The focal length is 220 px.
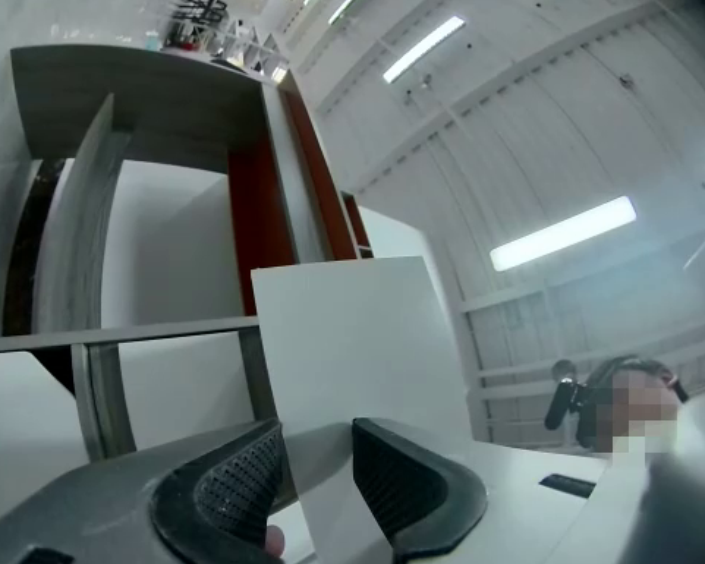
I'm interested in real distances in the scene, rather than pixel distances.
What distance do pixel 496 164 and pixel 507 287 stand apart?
129.1 cm

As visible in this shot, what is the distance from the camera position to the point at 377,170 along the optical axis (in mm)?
3047

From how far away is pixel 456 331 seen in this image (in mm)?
1874

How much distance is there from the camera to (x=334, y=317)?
11.4 centimetres

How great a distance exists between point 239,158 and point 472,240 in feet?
7.541

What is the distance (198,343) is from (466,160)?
9.675 ft

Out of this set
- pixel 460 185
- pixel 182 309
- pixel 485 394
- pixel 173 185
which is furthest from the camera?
pixel 460 185

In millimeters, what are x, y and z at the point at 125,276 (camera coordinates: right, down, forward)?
(-593, -36, 405)

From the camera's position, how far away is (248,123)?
53.4 cm

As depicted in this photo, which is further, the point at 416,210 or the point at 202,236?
the point at 416,210

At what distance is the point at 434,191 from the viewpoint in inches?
101.22

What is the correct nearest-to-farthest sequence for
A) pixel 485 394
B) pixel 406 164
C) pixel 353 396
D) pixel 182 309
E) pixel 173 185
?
1. pixel 353 396
2. pixel 182 309
3. pixel 173 185
4. pixel 485 394
5. pixel 406 164

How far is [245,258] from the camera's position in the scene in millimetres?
518

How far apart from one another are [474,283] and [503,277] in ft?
0.974

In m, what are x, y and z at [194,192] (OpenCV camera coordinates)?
(-0.541, -0.336, 0.641)

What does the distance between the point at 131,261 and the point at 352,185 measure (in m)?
3.223

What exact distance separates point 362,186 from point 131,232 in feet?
10.607

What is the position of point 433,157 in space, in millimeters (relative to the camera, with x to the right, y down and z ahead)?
(1019, -1540, 2589)

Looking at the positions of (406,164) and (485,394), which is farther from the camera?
(406,164)

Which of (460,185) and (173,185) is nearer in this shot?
(173,185)

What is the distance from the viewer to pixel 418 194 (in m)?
2.715

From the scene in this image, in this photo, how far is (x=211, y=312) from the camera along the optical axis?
1.786 ft

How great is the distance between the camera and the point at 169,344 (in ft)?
0.516
